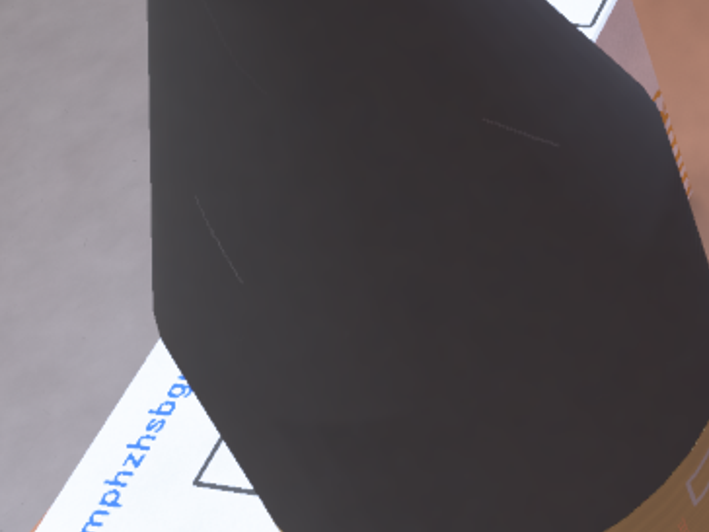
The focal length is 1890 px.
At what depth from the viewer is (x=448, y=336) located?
233mm

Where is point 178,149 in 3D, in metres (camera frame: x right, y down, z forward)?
(-0.022, -0.014, 0.238)

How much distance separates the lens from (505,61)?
232 millimetres

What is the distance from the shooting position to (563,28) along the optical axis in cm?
24.7

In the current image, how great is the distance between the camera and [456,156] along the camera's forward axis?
0.750ft

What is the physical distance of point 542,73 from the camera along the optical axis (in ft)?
0.776

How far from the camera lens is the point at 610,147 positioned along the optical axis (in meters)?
0.242

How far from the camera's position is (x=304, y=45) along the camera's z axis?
22.2 cm

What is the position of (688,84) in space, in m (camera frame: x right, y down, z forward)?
(0.099, -0.054, 0.556)

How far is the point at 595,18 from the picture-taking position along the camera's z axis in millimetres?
467

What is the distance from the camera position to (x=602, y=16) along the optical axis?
46.6cm
